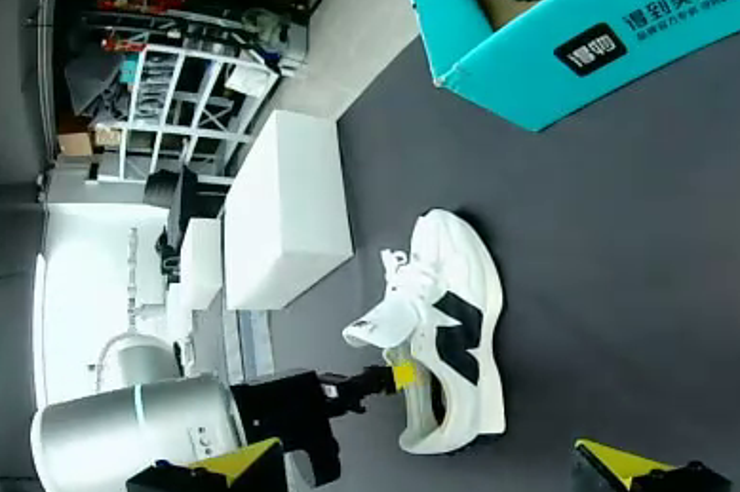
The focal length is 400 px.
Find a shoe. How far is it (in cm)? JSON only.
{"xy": [432, 320], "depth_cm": 43.1}
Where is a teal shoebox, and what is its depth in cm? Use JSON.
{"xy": [546, 80], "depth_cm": 32.6}
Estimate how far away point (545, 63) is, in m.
0.301
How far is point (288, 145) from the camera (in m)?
0.661
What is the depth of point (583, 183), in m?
0.381
